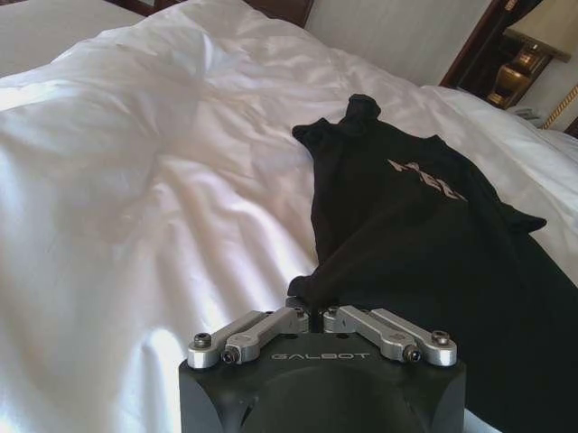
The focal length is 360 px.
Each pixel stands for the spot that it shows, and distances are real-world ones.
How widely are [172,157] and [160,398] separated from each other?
0.878 ft

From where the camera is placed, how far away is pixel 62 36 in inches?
37.95

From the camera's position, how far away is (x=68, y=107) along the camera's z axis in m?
0.304

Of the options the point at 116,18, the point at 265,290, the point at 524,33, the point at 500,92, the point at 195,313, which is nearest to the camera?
the point at 195,313

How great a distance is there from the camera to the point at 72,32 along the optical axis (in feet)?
3.320

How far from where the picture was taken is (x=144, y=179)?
1.110 ft

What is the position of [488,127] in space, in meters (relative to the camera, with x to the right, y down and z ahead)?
(0.759, -0.362, 1.348)

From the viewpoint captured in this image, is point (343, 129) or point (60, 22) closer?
point (343, 129)

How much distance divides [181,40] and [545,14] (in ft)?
7.897

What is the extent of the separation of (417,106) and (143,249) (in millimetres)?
1124

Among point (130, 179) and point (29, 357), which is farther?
point (130, 179)

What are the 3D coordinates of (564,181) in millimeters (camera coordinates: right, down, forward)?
(796, -117, 1018)

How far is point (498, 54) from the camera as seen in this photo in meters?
3.257

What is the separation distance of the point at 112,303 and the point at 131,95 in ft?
0.804

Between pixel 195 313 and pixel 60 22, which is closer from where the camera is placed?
pixel 195 313

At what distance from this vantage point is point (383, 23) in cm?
322.9

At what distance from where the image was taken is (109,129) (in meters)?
0.320

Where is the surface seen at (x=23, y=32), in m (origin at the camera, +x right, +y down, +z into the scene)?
(-0.671, -0.482, 0.894)

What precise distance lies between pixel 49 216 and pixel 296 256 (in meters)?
0.192

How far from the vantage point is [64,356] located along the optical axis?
0.603 ft

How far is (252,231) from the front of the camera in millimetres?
338

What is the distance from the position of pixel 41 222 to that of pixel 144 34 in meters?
0.472

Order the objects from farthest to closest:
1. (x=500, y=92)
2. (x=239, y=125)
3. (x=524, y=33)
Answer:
(x=500, y=92), (x=524, y=33), (x=239, y=125)
